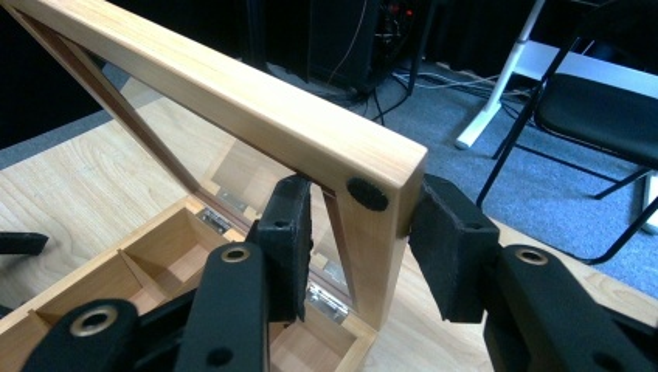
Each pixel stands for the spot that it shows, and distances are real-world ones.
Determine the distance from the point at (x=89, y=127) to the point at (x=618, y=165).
221.5 cm
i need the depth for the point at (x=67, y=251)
37.3 cm
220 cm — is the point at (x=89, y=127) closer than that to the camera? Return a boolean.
True
